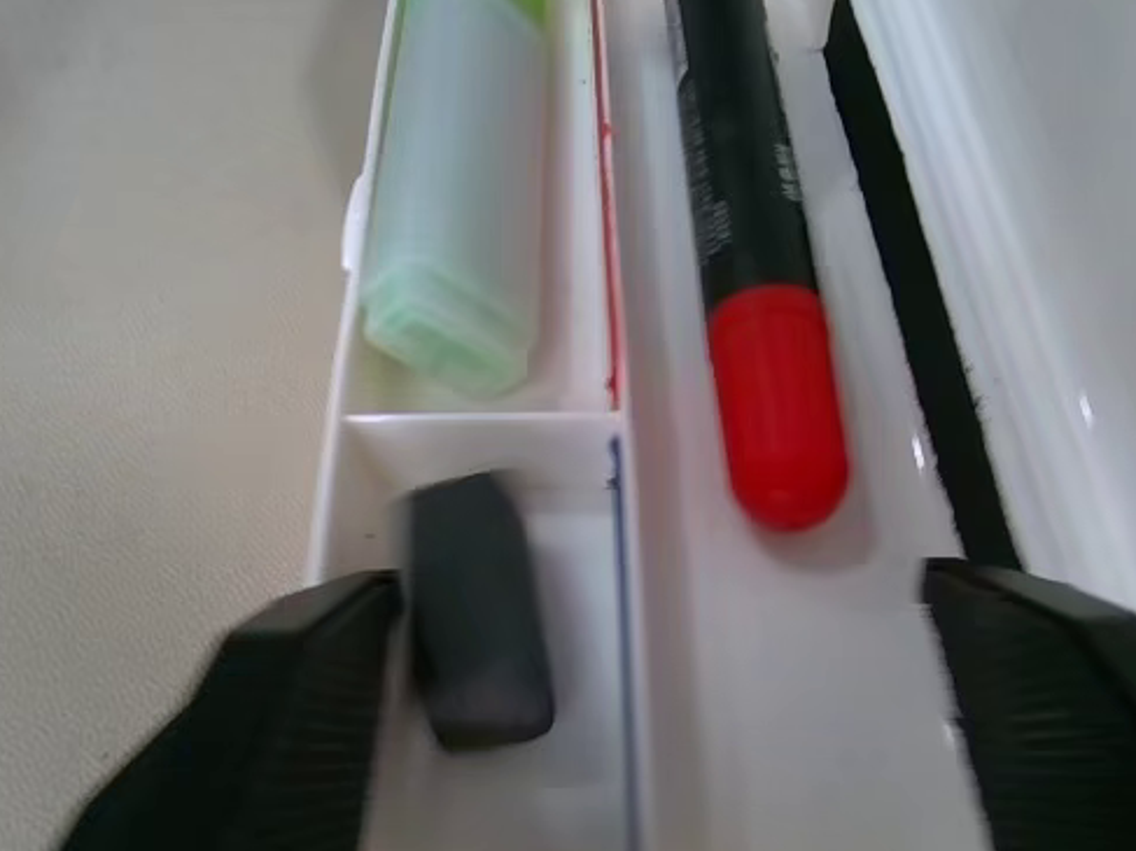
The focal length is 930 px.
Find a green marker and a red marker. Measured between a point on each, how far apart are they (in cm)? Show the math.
Green marker: at (460, 166), depth ~ 14.8 cm
Red marker: at (752, 271), depth ~ 14.3 cm
Difference across the image ~ 4.9 cm
Depth difference = 14.8 - 14.3 = 0.5 cm
Distance = sqrt(difference across the image**2 + depth difference**2) = sqrt(4.9**2 + 0.5**2) = 4.9 cm
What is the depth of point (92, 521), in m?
0.144
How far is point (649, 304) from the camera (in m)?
0.160
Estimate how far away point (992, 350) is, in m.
0.128
